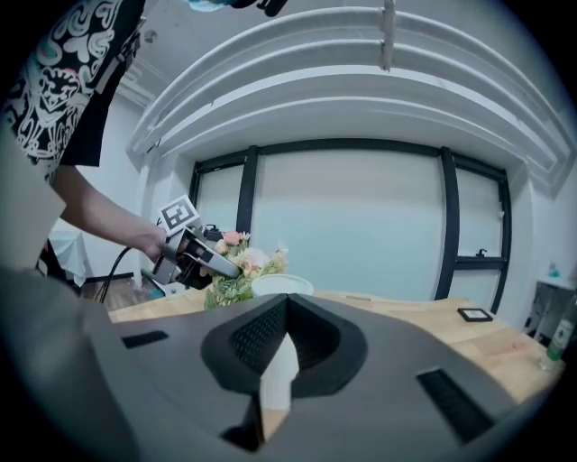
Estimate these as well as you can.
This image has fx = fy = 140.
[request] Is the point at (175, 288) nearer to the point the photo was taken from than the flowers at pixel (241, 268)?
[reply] No.
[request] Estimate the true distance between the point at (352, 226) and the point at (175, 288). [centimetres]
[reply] About 230.7 centimetres.
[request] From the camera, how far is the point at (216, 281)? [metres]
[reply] About 0.229 metres.
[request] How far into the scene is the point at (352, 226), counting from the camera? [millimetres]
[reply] About 964 millimetres.
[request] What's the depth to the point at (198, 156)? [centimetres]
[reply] About 136.3 centimetres.
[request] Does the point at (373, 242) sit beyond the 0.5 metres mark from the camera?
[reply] Yes.
